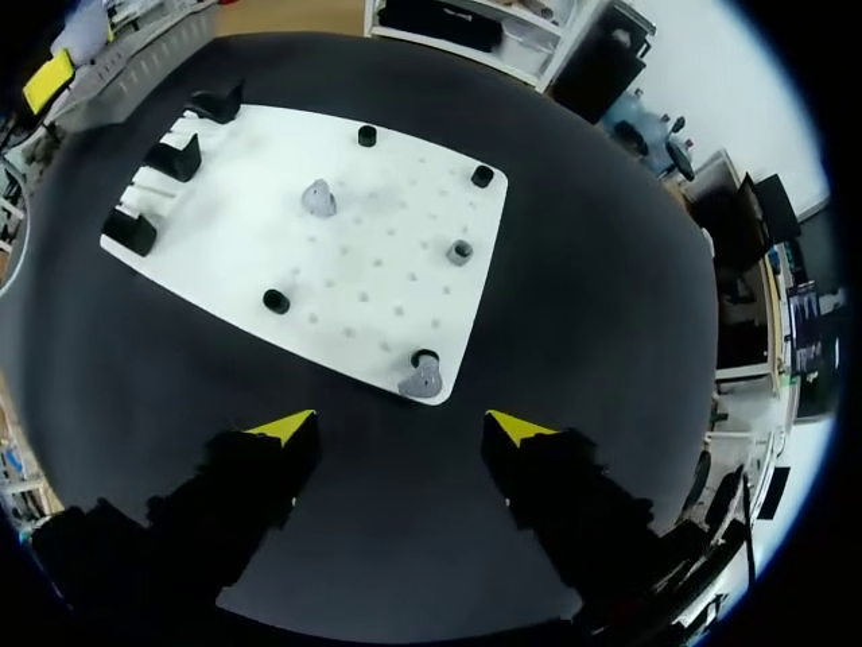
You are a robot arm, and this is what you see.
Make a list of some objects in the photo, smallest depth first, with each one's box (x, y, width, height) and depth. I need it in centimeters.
1. gray plastic part: [397, 355, 46, 44], 11.0 cm
2. gray plastic part: [302, 179, 35, 38], 12.1 cm
3. black cylinder: [263, 288, 27, 26], 12.9 cm
4. white pegboard: [101, 105, 407, 299], 14.9 cm
5. gray plastic part: [446, 240, 27, 27], 15.3 cm
6. black cylinder: [358, 125, 19, 22], 15.6 cm
7. black cylinder: [471, 164, 23, 25], 16.3 cm

